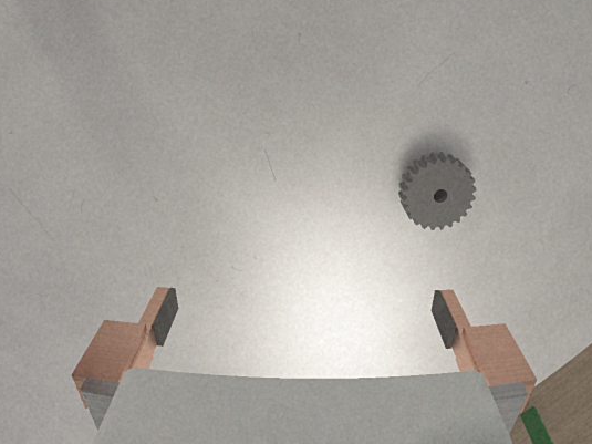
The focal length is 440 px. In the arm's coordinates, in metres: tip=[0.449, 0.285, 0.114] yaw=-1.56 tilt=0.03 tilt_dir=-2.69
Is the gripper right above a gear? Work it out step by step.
Gear: at (433, 179)
Spot straight below the gripper: (303, 179)
Gap right in the image ≈ 0.081 m
Gap up in the image ≈ 0.006 m
Image right, in the arm's axes = (cos(yaw), sin(yaw)) = (cos(-1.56), sin(-1.56)) = (0.011, -1.000)
Image up, in the arm's axes = (-sin(yaw), cos(yaw)) = (1.000, 0.011)
Move = gap right * image right + gap up * image up = 0.081 * (0.011, -1.000) + 0.006 * (1.000, 0.011) = (0.007, -0.081) m
Goal = tip + move = (0.449, 0.285) + (0.007, -0.081) = (0.456, 0.204) m
Length of the move = sqrt(0.007^2 + (-0.081)^2) = 0.081 m
Lined up (within 0.02 m)? 0.081 >= 0.02, so no
